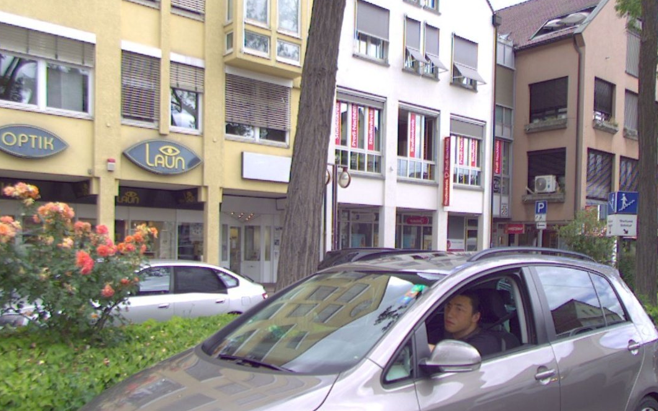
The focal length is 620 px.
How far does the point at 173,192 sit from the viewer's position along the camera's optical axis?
2073 centimetres

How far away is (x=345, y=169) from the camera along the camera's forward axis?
2260cm

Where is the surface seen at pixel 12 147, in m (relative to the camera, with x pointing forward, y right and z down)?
(15.60, -7.76, -1.35)

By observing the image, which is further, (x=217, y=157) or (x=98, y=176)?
(x=217, y=157)

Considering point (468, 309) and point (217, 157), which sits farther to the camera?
point (217, 157)

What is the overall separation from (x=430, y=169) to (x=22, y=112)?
52.3ft

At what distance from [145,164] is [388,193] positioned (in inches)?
380

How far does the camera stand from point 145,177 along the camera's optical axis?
58.7ft

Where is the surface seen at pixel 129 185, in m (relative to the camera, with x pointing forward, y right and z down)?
(19.97, -6.34, -0.58)

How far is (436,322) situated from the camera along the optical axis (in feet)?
13.7

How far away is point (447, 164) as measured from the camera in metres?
25.7

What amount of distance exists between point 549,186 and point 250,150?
1609 centimetres

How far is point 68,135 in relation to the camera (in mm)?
16665

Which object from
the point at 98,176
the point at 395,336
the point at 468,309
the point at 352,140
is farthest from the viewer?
the point at 352,140

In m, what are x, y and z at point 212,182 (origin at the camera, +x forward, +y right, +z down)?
(19.07, -3.54, -0.64)

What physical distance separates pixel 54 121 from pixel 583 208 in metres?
20.6

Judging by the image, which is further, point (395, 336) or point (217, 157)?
point (217, 157)

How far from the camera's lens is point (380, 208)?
23.9 metres

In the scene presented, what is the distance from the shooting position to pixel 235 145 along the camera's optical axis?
19.8 metres

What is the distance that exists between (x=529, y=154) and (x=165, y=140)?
63.5ft

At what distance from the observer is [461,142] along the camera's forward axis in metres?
27.0

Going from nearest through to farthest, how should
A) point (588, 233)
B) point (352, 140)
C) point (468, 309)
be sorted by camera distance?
point (468, 309) → point (352, 140) → point (588, 233)

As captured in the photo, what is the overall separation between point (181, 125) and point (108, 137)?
2.27m
